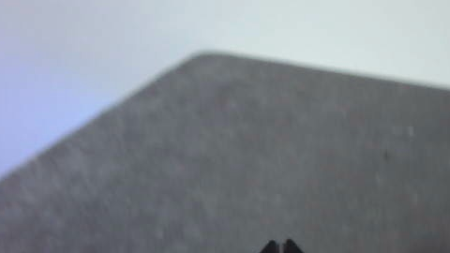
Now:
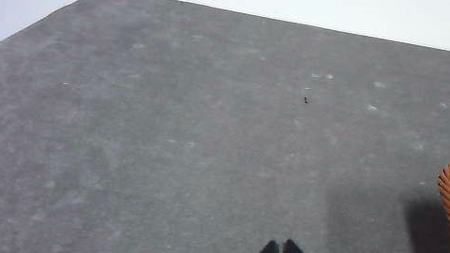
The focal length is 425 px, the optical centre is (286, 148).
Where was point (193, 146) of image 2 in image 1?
[280, 200]
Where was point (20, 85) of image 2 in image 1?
[135, 143]
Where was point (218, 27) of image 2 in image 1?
[302, 84]
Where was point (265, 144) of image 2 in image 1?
[347, 200]
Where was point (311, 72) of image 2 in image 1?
[392, 127]
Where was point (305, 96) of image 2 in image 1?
[386, 152]
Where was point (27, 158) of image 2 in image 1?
[141, 209]
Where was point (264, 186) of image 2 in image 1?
[347, 243]
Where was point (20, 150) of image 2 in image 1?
[135, 201]
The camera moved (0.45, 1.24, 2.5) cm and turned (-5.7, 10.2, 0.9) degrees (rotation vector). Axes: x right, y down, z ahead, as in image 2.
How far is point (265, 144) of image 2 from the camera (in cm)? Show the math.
In image 1: (347, 200)
Lens distortion: small
With the camera's turn undone = (347, 200) rotated by (5.7, -10.2, -0.9) degrees = (271, 157)
Parallax in y = 157 - 144 = 13 px
Pixels from centre = 157 - 148 = 9 px
Depth = (focal length · move down - pixels from centre · move ahead) / parallax = (425 · 1.24 - 9 · 2.5) / 13 = (527 - 22.5) / 13 = 504.5 / 13 = 38.8 cm
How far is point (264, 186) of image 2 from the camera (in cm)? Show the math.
In image 1: (347, 243)
Lens distortion: small
With the camera's turn undone = (347, 243) rotated by (5.7, -10.2, -0.9) degrees = (272, 198)
Parallax in y = 198 - 186 = 12 px
Pixels from centre = 198 - 148 = 50 px
Depth = (focal length · move down - pixels from centre · move ahead) / parallax = (425 · 1.24 - 50 · 2.5) / 12 = (527 - 125) / 12 = 402 / 12 = 33.5 cm
